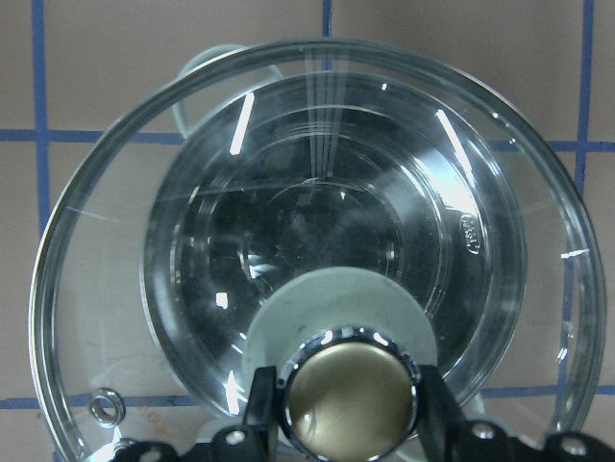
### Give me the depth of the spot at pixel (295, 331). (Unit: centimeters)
15.4

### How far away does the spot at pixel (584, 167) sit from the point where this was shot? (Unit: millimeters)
408

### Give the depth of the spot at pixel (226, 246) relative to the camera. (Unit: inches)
9.0

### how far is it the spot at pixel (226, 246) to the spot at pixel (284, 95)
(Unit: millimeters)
81

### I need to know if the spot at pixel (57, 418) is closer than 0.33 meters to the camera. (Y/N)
Y

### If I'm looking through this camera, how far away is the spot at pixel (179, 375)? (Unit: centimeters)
22.1

